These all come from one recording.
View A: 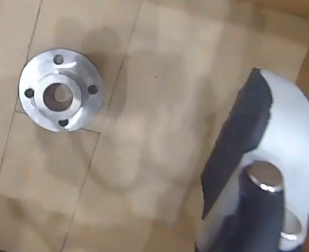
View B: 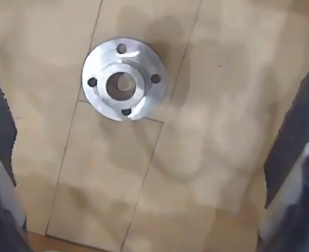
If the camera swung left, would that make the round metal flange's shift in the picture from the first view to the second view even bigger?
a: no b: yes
b
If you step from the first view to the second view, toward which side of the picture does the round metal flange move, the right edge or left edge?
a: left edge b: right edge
b
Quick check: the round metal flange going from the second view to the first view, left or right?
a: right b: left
b
